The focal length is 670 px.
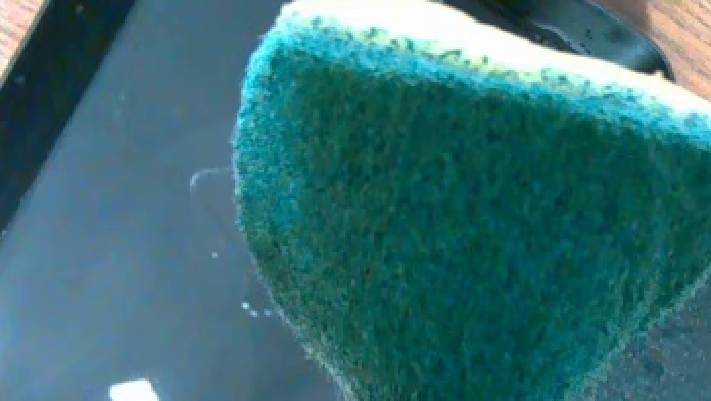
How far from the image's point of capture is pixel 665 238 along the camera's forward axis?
6.3 cm

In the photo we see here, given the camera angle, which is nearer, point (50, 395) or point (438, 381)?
point (438, 381)

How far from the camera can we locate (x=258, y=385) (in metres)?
0.25

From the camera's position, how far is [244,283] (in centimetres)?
25.0

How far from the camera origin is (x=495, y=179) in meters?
0.06

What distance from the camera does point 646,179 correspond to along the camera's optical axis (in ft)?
0.20

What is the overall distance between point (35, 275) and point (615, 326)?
22.6cm

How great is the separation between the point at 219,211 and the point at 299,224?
18.4 cm

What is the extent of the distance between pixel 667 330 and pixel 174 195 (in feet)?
0.66

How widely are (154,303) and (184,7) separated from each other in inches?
4.15

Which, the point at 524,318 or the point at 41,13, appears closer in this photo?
the point at 524,318

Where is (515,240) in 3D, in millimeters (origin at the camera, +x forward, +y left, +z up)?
(62, -15, -4)

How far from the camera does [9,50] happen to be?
9.55 inches

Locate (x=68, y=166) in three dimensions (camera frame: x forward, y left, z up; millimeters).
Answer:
(244, 98, 11)

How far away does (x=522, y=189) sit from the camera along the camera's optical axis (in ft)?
0.20

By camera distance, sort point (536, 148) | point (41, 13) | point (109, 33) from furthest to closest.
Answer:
1. point (109, 33)
2. point (41, 13)
3. point (536, 148)

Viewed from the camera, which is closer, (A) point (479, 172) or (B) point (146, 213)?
(A) point (479, 172)

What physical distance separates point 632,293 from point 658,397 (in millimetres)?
233

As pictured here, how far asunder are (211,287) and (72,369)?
0.06 meters

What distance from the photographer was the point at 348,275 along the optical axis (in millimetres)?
68

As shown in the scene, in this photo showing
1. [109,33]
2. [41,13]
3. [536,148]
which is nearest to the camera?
[536,148]

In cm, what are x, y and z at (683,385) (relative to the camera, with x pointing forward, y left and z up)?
(26.2, -13.9, -7.8)

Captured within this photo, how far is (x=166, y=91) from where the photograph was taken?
245 millimetres
